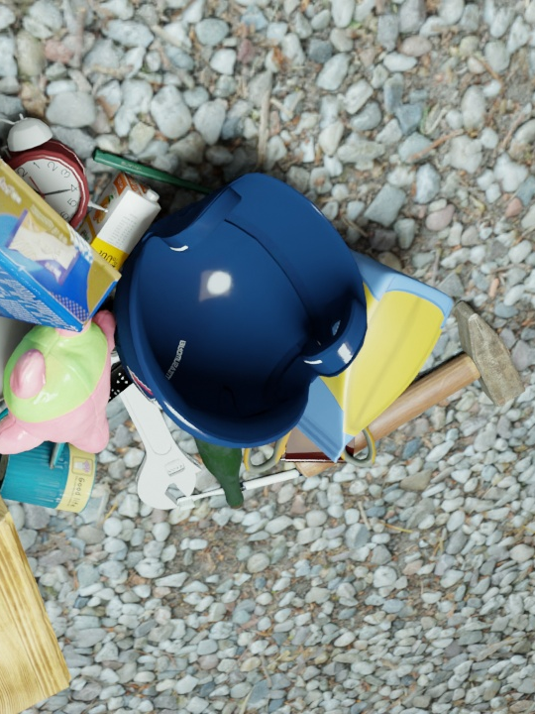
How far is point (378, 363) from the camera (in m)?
0.944
